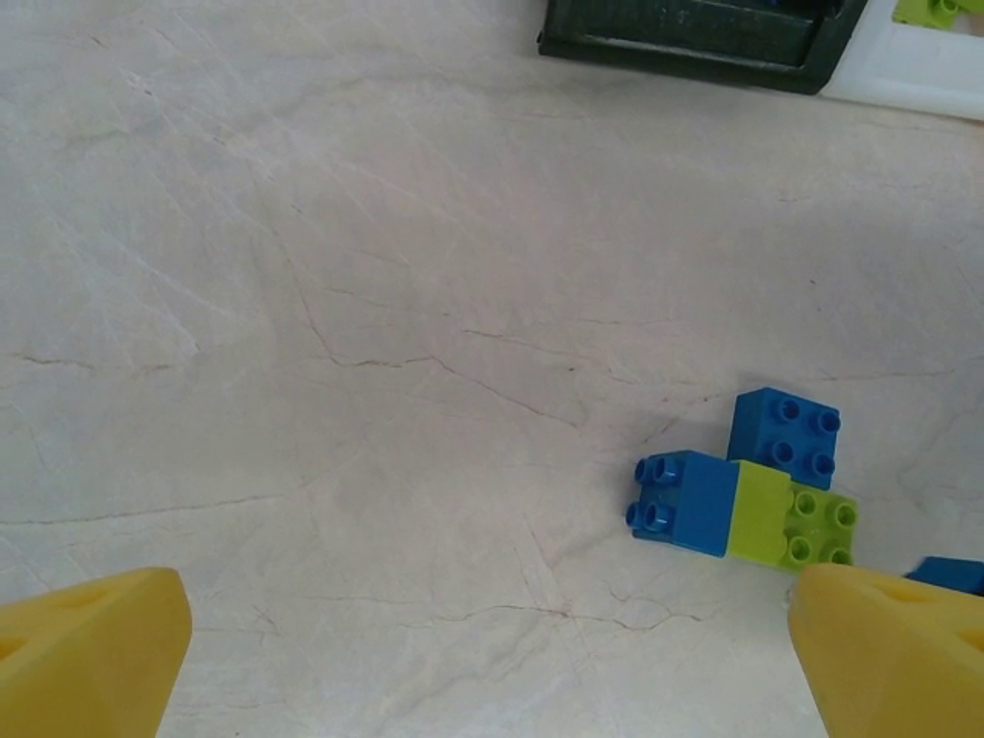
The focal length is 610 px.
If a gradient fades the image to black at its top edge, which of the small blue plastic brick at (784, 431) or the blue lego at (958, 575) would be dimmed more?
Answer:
the small blue plastic brick
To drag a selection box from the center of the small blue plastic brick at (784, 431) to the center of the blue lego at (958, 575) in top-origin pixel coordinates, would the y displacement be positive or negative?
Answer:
positive
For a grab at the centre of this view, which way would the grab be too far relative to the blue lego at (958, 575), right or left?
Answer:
left
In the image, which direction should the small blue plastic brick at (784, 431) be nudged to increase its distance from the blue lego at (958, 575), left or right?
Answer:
left
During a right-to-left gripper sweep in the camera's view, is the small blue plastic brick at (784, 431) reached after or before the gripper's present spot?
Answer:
before
